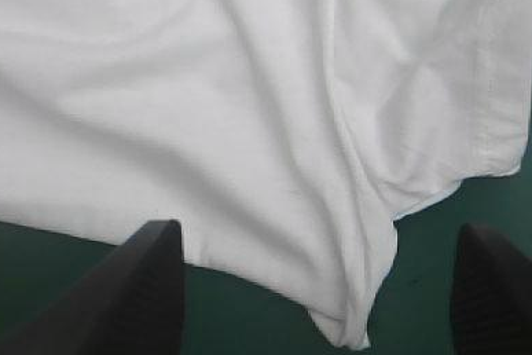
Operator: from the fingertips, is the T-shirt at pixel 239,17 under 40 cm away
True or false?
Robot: true
